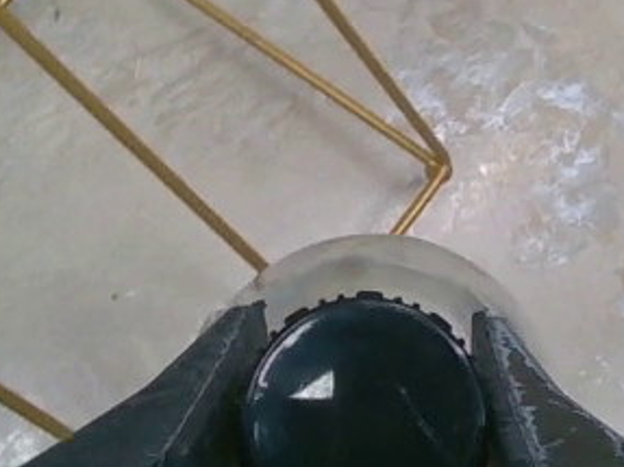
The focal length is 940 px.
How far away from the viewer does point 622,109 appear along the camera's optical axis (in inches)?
17.22

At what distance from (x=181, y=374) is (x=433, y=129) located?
0.324 m

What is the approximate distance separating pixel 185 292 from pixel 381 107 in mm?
120

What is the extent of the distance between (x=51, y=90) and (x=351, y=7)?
0.455 ft

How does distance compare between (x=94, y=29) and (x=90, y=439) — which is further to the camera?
(x=94, y=29)

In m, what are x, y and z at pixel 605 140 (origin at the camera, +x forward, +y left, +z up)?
(0.433, -0.141, 0.045)

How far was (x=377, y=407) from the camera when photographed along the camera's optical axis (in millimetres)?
109

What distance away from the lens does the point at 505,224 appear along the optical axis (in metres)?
0.418

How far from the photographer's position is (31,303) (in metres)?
0.391

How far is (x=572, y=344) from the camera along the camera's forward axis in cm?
40.9

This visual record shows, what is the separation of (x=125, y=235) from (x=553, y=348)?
0.625 feet

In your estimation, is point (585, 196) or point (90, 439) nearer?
point (90, 439)

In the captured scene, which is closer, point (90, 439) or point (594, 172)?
point (90, 439)

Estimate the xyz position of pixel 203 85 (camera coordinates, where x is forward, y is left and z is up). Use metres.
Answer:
(0.418, 0.047, 0.066)

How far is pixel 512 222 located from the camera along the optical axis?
0.419 meters

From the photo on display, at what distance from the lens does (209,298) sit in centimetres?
39.8

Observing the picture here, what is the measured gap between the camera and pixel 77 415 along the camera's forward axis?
383mm

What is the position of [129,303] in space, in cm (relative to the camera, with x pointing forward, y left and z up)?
(39.5, 7.3, -2.8)

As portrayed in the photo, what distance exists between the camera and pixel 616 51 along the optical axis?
0.445 m

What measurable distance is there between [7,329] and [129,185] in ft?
0.244

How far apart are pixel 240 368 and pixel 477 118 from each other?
327mm
